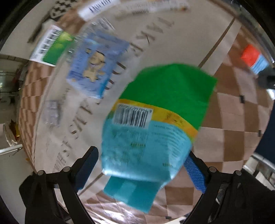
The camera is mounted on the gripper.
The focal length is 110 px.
<question>Give the depth of the point at (75, 39) relative to the camera. Answer in inches. Number only.</question>
<answer>5.4</answer>
<question>Out of the point at (119, 91) and the point at (214, 98), which is closer in?</question>
<answer>point at (214, 98)</answer>
<question>From the camera's viewpoint, is the point at (124, 42) closer in than the point at (100, 195)? Reply YES or NO.</question>
<answer>YES</answer>
<question>If you stretched a string from the point at (124, 42) straight to the point at (172, 194), how long would it be in inches? Number only.</question>
<answer>9.1</answer>
<question>Find the depth of the point at (189, 58). Answer in inches. Number only.</question>
<answer>4.2</answer>
<question>Depth of the point at (172, 194) from the viewer in inches? Number only.</question>
<answer>4.7</answer>
